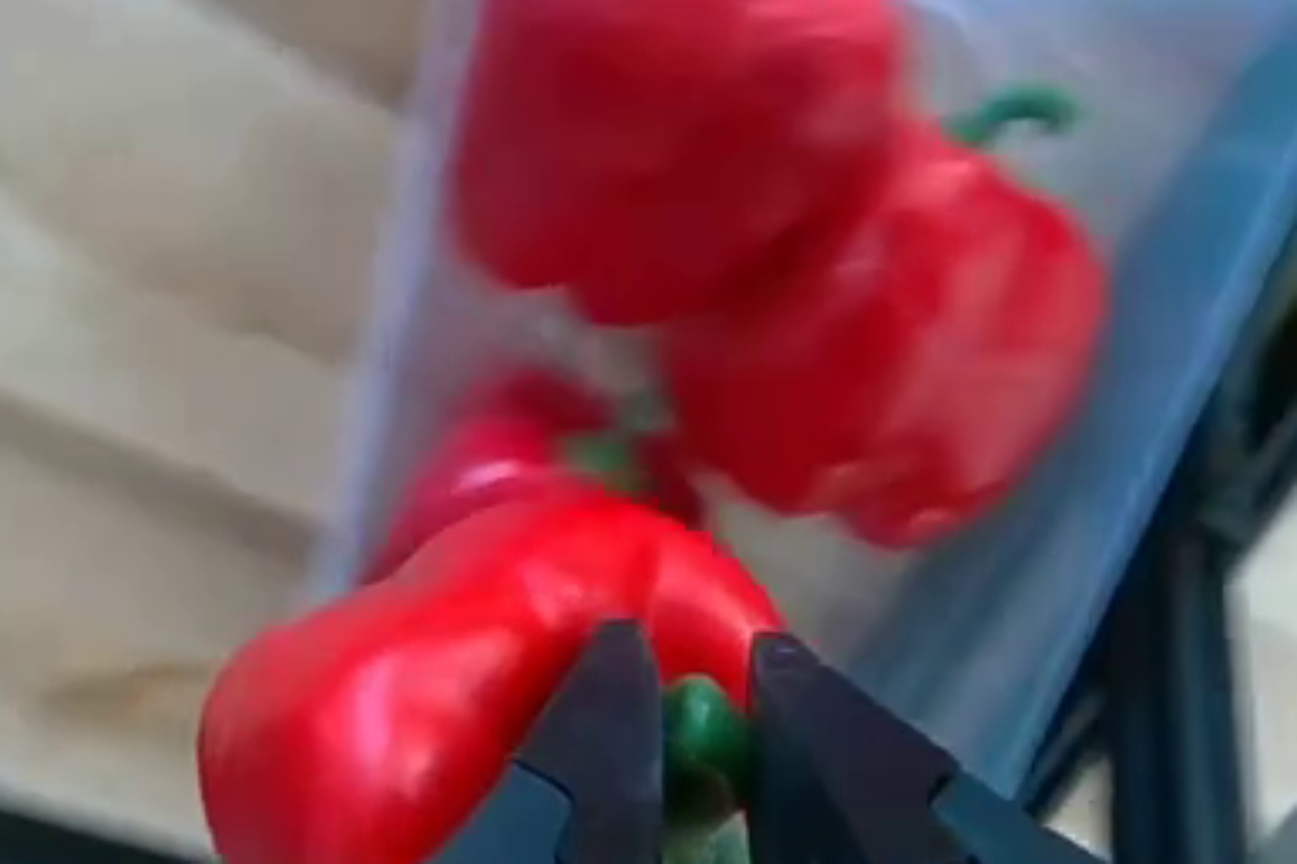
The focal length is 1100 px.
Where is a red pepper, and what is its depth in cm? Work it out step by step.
Pixel: (683, 89)
Edges: (470, 67), (880, 142)
Apparent size = sqrt((880 - 470)**2 + (142 - 67)**2) = 417 px
Real size ~ 6.2 cm
Distance = focal length * real size / apparent size = 1100 * 6.2 / 417 = 16.4 cm
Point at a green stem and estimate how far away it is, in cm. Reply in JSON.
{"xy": [1043, 105], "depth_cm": 24.9}
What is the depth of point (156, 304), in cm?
22.3
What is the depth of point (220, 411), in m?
0.23
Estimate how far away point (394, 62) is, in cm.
21.6
